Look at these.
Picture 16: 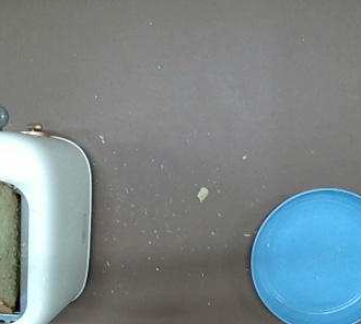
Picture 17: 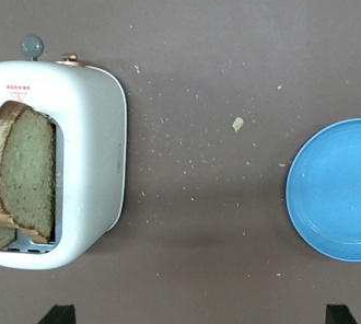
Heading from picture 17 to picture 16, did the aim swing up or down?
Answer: up
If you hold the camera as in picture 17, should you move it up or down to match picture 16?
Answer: up
